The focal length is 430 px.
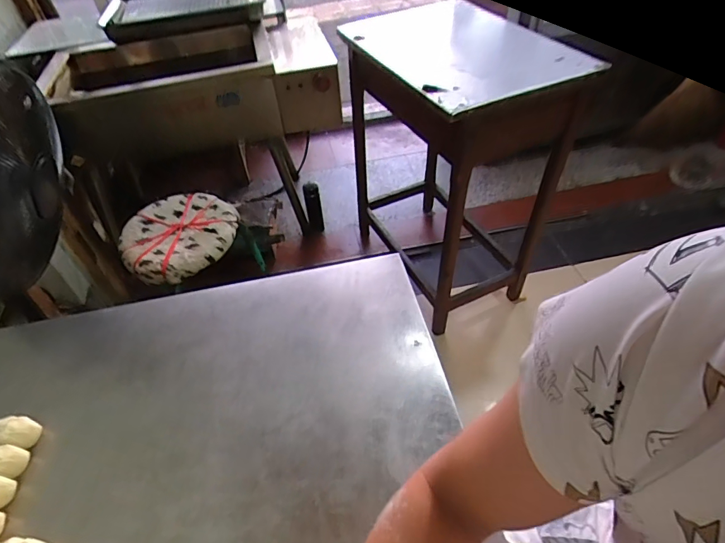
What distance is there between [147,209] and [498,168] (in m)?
1.280

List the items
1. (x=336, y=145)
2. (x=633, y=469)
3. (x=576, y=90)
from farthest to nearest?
1. (x=336, y=145)
2. (x=576, y=90)
3. (x=633, y=469)

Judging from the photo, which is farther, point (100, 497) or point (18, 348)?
point (18, 348)

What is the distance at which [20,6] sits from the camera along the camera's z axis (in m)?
1.588

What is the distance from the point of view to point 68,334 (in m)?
0.762

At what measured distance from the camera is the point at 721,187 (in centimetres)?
163.6

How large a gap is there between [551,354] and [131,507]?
0.557 meters

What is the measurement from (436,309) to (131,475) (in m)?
0.962

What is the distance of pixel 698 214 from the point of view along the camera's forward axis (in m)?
1.598

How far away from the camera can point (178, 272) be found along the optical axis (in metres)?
1.092

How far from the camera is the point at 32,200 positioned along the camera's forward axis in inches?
32.04

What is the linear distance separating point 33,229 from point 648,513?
41.01 inches

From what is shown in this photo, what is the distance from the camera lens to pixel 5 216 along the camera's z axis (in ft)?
2.533

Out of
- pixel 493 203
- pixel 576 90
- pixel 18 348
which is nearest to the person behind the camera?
pixel 18 348

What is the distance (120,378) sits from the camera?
0.684 meters

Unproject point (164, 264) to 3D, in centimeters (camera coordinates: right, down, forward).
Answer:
(-50.8, -1.8, 109.4)

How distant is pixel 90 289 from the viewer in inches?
57.42

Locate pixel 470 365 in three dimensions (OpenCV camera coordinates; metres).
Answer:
(0.361, 0.314, 1.466)

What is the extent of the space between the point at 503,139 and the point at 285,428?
30.09 inches

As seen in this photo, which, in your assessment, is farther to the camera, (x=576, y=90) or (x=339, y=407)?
(x=576, y=90)

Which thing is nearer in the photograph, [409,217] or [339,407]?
[339,407]

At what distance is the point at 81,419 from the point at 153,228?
65.4cm

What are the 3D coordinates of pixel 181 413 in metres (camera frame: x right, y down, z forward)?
(-0.267, 0.209, 0.629)
